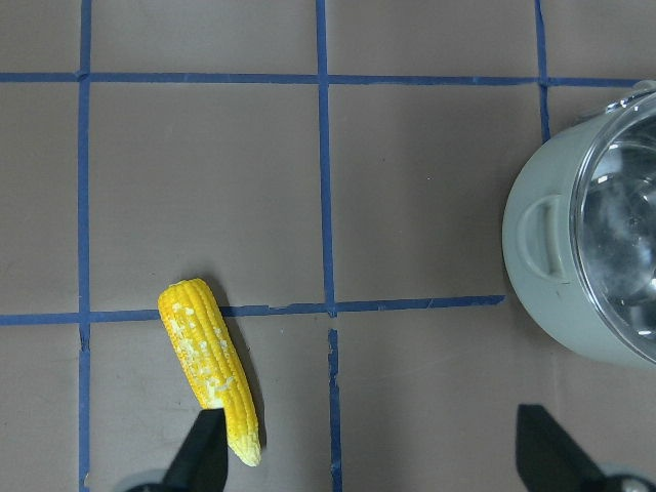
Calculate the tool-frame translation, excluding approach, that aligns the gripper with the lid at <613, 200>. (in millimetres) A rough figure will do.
270 millimeters right; 69 millimeters up

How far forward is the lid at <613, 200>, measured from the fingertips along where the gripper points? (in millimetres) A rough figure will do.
330 millimeters

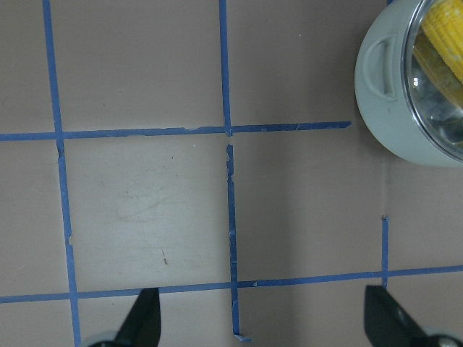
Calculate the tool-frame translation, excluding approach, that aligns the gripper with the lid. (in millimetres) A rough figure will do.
259 millimeters right; 171 millimeters up

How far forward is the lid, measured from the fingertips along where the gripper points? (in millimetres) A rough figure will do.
322 millimeters

